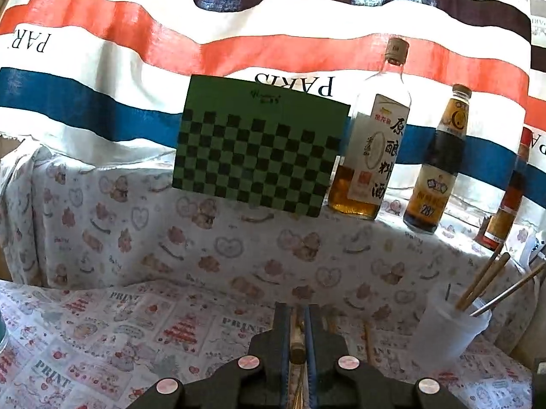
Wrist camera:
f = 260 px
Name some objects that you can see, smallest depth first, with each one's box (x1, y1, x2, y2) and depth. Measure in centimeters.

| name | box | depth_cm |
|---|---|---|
| green checkered board | [174, 109, 339, 217] | 26.9 |
| white plastic cup | [410, 281, 491, 374] | 27.2 |
| clear glass liquor bottle | [328, 37, 411, 220] | 27.6 |
| red-capped sauce bottle | [475, 127, 532, 250] | 37.7 |

